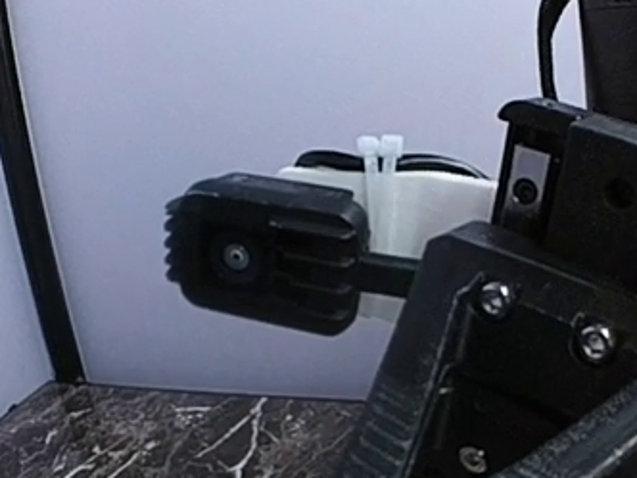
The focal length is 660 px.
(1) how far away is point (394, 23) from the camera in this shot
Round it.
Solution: around 60 centimeters
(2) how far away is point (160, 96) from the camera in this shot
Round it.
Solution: around 70 centimeters
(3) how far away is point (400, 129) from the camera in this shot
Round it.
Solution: around 63 centimeters
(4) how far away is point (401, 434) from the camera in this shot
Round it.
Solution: around 9 centimeters
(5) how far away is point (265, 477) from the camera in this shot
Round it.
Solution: around 52 centimeters
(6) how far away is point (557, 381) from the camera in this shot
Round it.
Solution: around 11 centimeters
